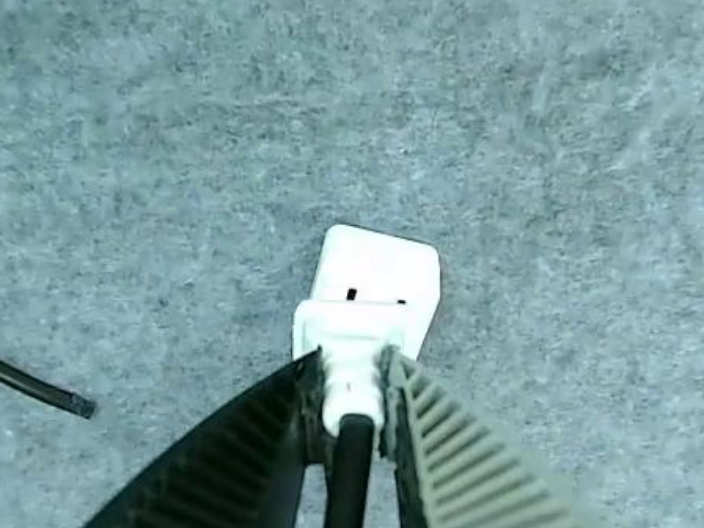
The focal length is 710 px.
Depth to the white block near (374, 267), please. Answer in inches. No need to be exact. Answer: Estimated at 7 inches.
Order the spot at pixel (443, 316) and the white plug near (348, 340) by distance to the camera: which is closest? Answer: The white plug near (348, 340) is in front.
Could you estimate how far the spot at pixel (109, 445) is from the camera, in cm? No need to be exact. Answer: 22 centimeters, roughly.
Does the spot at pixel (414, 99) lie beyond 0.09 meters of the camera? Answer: Yes
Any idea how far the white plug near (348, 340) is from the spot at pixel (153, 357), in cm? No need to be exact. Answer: Best guess: 8 centimeters.
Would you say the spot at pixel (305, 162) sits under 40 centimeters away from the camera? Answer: Yes
